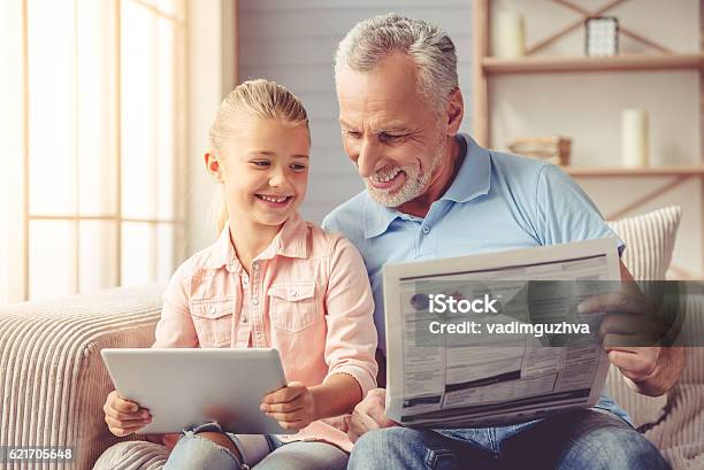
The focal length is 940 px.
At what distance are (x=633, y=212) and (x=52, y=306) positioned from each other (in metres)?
2.74

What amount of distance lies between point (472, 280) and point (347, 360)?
0.36 metres

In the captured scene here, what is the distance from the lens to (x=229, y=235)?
1693mm

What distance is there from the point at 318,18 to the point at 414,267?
122 inches

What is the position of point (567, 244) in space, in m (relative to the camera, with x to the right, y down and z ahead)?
(0.28, 0.01, 1.24)

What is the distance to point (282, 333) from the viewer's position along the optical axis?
160 centimetres

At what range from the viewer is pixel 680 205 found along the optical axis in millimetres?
3850

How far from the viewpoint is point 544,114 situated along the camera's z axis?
3930 mm

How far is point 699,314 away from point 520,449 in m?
0.75

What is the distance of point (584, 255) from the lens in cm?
124

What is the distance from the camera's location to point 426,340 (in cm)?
124

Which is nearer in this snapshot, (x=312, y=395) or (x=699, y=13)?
(x=312, y=395)

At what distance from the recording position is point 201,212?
12.9 ft

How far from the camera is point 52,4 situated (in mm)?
2725

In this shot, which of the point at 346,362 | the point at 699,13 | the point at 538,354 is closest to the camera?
the point at 538,354

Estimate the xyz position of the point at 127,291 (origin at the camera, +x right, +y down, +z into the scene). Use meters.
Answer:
(-0.51, 0.13, 2.16)

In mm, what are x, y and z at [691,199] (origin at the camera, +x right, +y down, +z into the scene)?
(1388, -146, 3854)

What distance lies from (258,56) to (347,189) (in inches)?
28.3

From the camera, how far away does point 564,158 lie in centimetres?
375

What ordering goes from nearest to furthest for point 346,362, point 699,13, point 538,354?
point 538,354 < point 346,362 < point 699,13

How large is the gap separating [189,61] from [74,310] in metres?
2.45

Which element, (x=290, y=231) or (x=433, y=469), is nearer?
(x=433, y=469)
